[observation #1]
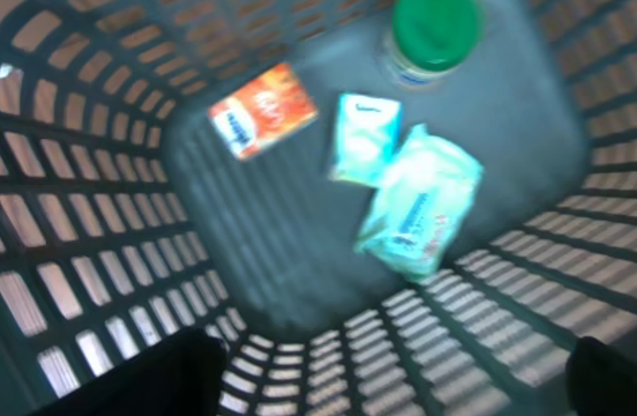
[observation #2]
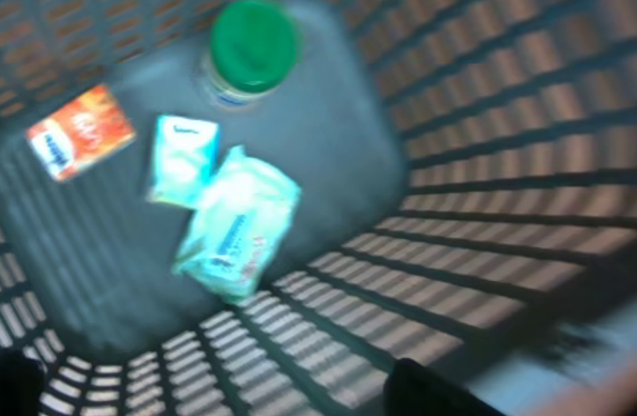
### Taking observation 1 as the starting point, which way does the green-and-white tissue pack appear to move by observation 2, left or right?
Left

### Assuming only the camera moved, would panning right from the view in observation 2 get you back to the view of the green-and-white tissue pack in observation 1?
No

